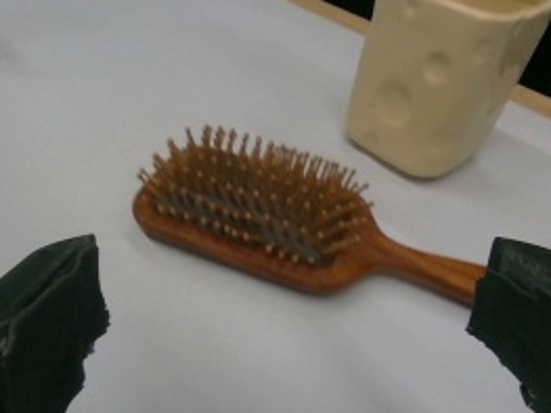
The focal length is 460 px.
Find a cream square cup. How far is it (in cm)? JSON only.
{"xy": [453, 34], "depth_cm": 24.4}
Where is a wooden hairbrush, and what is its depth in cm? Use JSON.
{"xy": [262, 208], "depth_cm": 23.4}
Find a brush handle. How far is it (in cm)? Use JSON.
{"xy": [447, 275], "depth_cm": 23.0}
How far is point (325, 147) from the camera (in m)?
0.334
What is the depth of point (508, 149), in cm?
35.4
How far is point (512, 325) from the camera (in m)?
0.081
